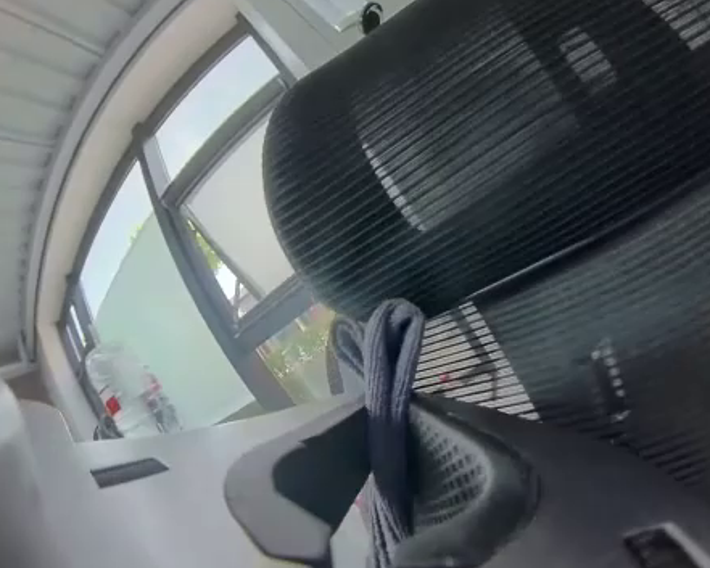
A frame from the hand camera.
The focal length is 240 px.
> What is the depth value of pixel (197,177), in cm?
112.1 centimetres
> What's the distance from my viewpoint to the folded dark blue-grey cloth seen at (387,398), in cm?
9.4 centimetres
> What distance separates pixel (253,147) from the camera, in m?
1.087 metres
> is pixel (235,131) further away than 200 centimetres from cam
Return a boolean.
false
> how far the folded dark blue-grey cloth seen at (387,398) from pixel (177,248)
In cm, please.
139.7 centimetres
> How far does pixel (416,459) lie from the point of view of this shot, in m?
0.090 metres
